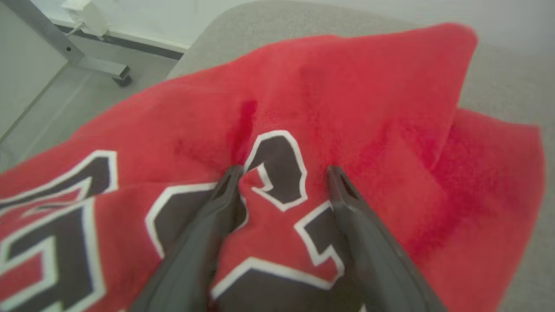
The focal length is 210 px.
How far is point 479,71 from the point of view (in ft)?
0.533

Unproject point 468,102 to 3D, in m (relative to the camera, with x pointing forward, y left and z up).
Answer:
(0.147, -0.140, 0.044)

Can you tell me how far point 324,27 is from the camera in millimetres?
190

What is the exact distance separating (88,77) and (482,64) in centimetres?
100.0

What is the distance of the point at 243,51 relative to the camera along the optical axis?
0.585 ft

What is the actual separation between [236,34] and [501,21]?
15.70 inches

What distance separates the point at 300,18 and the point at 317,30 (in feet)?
0.087

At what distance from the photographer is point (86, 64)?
2.162 ft

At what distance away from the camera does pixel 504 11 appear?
0.911 ft

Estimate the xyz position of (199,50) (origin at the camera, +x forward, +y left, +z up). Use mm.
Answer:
(184, 69, 101)

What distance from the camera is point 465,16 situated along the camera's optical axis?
0.302m

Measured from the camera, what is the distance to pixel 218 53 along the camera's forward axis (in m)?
0.178

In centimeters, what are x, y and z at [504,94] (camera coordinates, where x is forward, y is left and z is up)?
(15.1, -17.4, 5.3)

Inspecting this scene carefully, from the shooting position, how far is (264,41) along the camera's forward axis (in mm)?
183

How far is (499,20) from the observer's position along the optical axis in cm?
28.9
